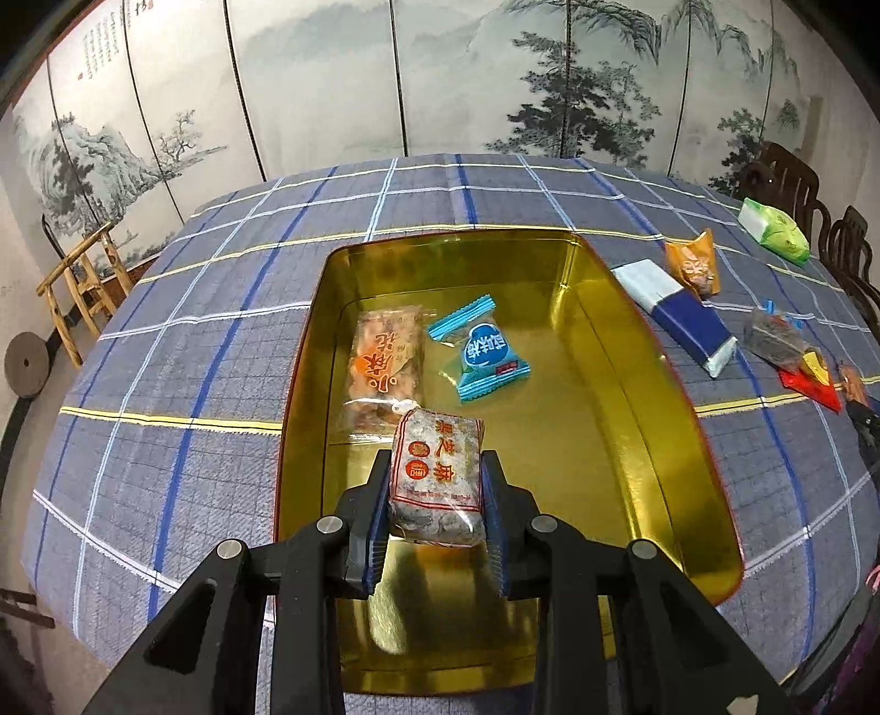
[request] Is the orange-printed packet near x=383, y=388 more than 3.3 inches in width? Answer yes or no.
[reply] no
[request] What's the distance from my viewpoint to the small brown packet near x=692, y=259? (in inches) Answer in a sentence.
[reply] The camera sees the small brown packet near x=692, y=259 at a depth of 8.5 inches.
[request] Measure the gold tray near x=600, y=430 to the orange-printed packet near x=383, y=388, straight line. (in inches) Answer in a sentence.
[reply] The actual distance between the gold tray near x=600, y=430 and the orange-printed packet near x=383, y=388 is close to 4.8 inches.
